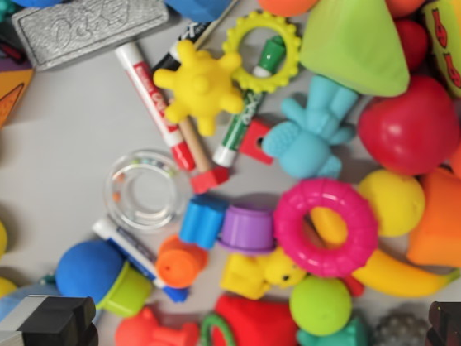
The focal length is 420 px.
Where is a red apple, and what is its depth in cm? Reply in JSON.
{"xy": [408, 124], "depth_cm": 32.6}
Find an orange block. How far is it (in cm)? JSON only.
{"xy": [458, 218], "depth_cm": 37.6}
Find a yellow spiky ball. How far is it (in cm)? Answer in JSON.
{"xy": [199, 85], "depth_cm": 32.3}
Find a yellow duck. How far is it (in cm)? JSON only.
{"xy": [262, 272], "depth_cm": 41.2}
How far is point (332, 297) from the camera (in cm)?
40.1
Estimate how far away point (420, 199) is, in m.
0.368
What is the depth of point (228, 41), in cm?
35.8
